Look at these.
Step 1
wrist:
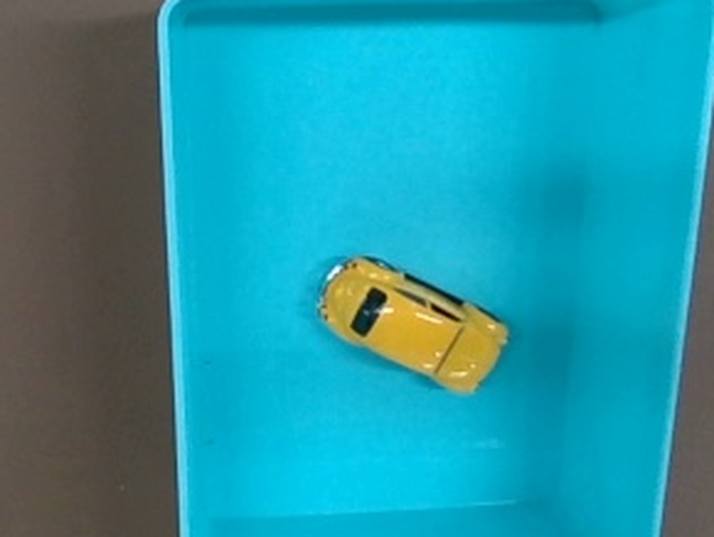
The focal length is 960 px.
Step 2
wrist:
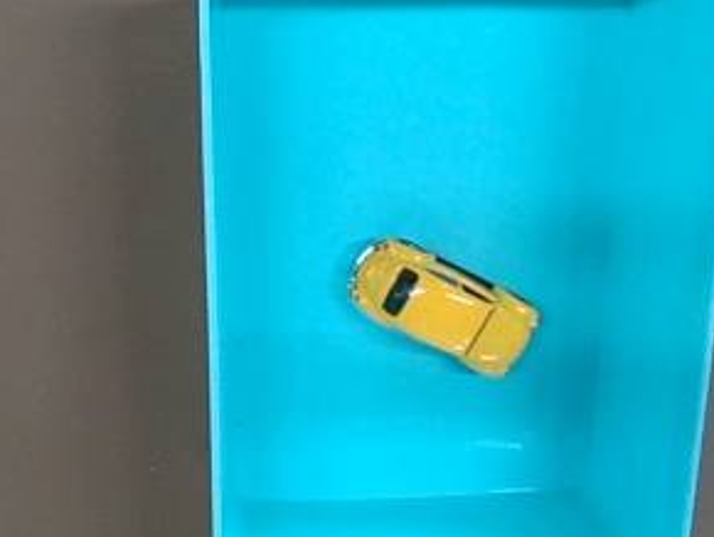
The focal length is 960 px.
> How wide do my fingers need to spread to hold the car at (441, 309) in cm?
4.6 cm
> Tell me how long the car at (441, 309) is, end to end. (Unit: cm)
10.8 cm
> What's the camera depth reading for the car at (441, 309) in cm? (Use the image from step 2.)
51.6 cm
